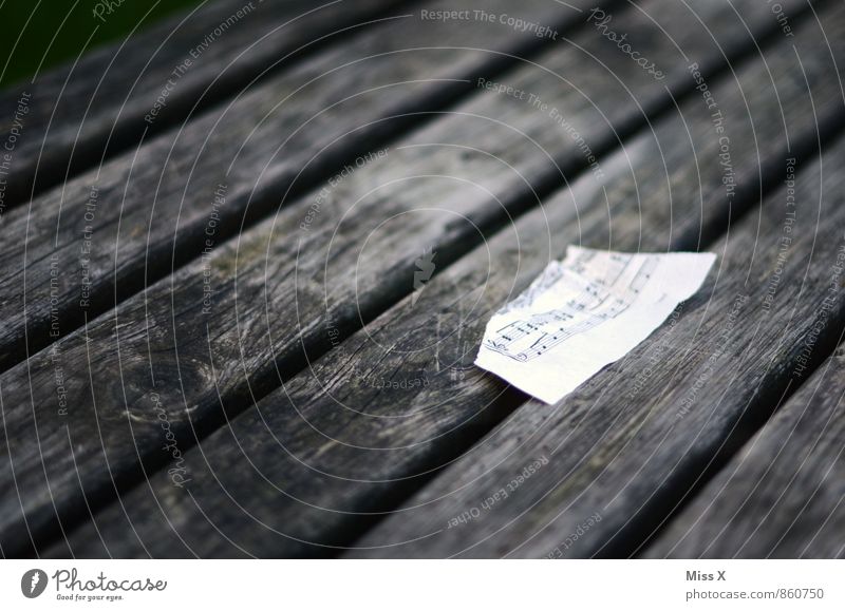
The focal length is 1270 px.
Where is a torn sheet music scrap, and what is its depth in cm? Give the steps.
Pixel: (585, 316)
Edge pixels: (484, 368), (708, 252)
Size in the image = √((708 - 484)² + (368 - 252)²) = 252 px
Actual size ≈ 7.5 cm
Depth = focal length × actual size / size in the image = 1270 × 7.5 / 252 = 37.8 cm
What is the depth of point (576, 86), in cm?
46.1
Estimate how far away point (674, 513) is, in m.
0.322
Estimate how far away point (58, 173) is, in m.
0.415
